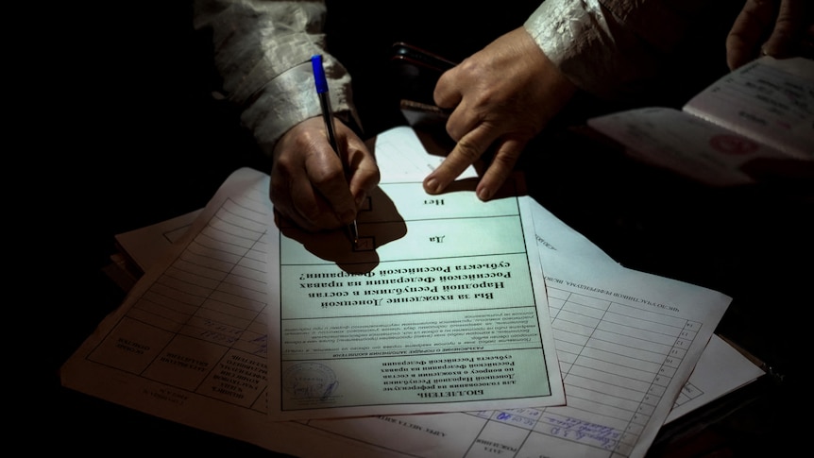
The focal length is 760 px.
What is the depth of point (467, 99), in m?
0.630
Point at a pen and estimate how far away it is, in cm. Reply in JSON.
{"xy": [330, 124], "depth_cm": 56.4}
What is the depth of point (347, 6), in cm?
79.9
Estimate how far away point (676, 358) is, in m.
0.512
